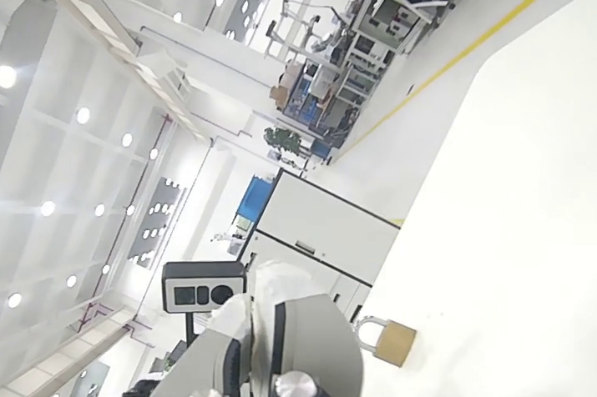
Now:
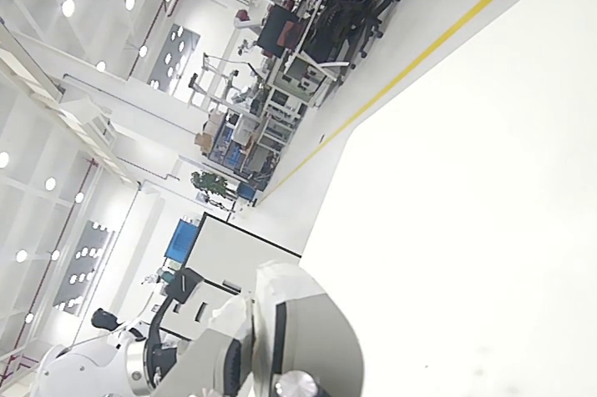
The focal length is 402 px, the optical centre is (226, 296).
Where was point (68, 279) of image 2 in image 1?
[142, 234]
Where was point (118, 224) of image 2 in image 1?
[190, 181]
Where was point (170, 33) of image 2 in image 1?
out of view
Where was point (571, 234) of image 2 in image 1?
out of view
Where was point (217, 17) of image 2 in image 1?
out of view
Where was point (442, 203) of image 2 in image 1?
out of view
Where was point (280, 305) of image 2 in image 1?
moved
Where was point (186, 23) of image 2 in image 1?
out of view
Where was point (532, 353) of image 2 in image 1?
out of view
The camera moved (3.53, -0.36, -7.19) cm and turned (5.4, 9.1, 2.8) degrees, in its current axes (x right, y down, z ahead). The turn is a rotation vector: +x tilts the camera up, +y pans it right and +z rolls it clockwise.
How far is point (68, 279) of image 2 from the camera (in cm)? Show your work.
Same point in image 1: (142, 234)
Lens distortion: small
With the camera's turn undone = (142, 234) rotated by (-5.4, -9.1, -2.8) degrees = (71, 276)
Disparity in x = 71 - 68 = 3 px, too small to triangulate
Depth by eye ≈ 646.4 cm
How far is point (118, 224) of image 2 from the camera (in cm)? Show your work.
Same point in image 1: (190, 181)
Lens distortion: small
With the camera's turn undone = (190, 181) rotated by (-5.4, -9.1, -2.8) degrees = (121, 222)
Disparity in x = 121 - 118 = 3 px, too small to triangulate
Depth by eye ≈ 643.4 cm
